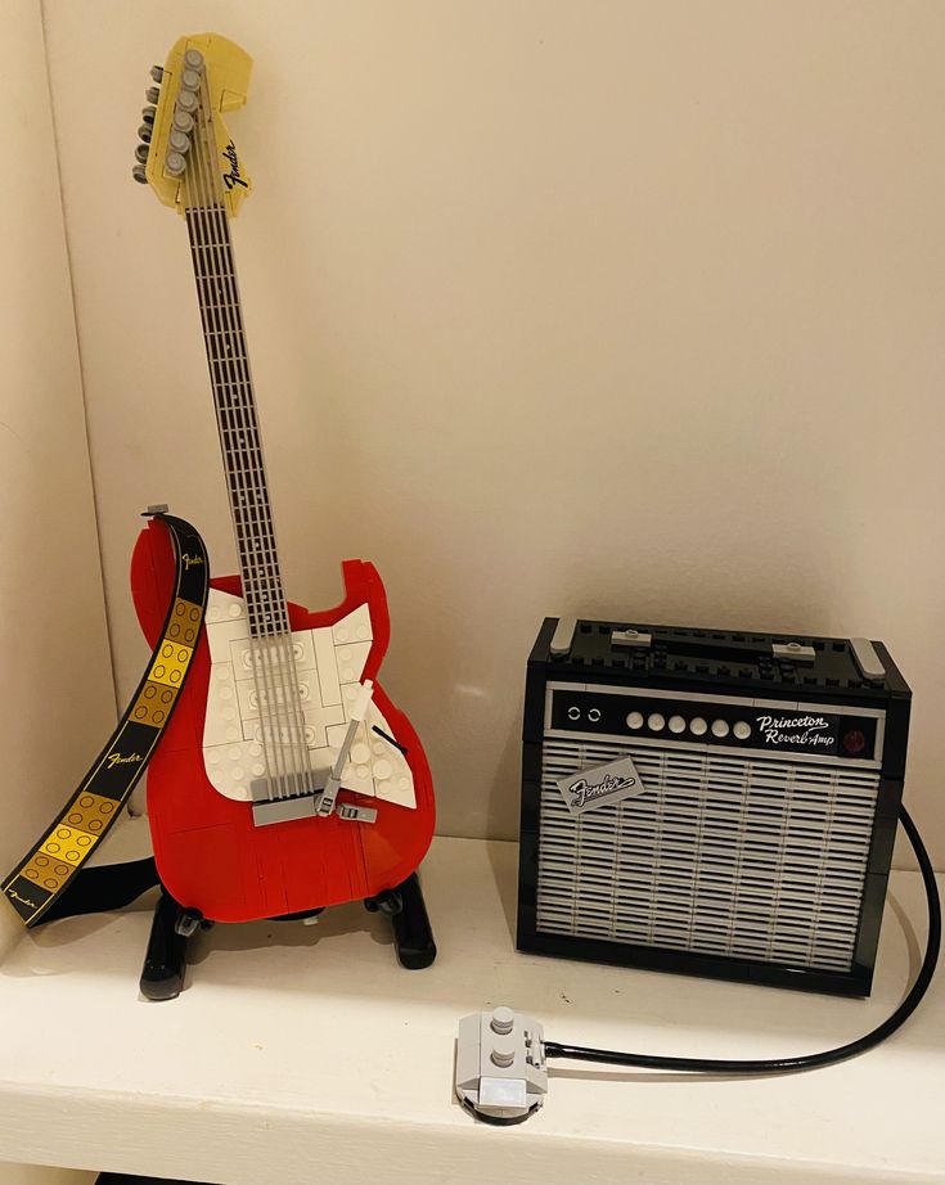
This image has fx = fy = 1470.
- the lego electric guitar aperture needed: 9 cm
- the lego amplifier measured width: 15 cm
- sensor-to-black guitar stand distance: 57 cm
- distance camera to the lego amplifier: 56 cm
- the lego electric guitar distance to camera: 57 cm
